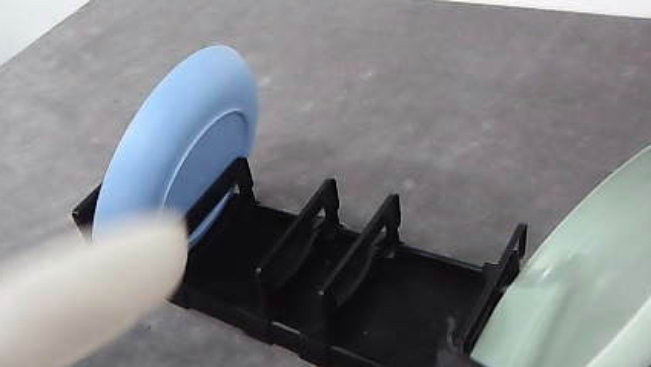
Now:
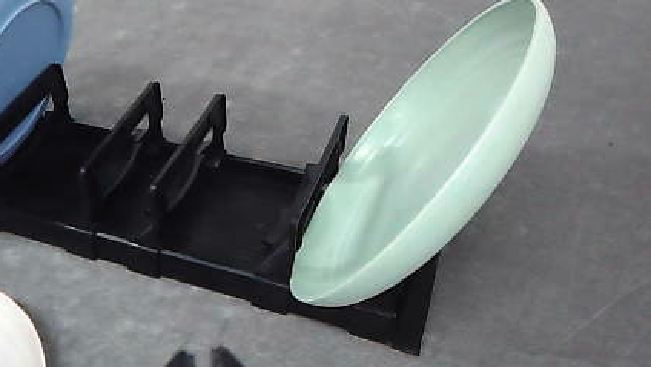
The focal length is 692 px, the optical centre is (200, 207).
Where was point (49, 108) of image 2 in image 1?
[236, 192]
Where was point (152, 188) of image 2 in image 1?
[321, 293]
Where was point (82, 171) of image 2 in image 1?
[258, 270]
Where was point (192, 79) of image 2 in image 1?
[376, 155]
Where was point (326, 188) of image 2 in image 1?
[504, 291]
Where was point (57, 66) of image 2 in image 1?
[243, 159]
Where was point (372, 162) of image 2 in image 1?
[555, 268]
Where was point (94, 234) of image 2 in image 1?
[269, 323]
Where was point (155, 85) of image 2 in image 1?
[332, 181]
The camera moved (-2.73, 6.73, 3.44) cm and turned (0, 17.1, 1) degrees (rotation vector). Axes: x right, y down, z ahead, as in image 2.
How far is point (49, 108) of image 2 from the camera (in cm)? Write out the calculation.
Same point in image 1: (236, 192)
Lens distortion: small
Without the rotation = (236, 192) rotated by (0, -17.1, -1) degrees = (26, 193)
Shift in y = 193 - 108 = 85 px
Pixels from centre = 193 - 207 = -14 px
Depth = (focal length * move down - pixels from centre * move ahead) / shift = (692 * 6.73 - (-14) * 3.44) / 85 = (4657.16 - (-48.16)) / 85 = 4705.32 / 85 = 55.4 cm
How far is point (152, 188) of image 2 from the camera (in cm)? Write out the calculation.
Same point in image 1: (321, 293)
Lens distortion: small
Without the rotation = (321, 293) rotated by (0, -17.1, -1) degrees = (114, 292)
Shift in y = 292 - 188 = 104 px
Pixels from centre = 292 - 207 = 85 px
Depth = (focal length * move down - pixels from centre * move ahead) / shift = (692 * 6.73 - 85 * 3.44) / 104 = (4657.16 - 292.4) / 104 = 4364.76 / 104 = 42.0 cm
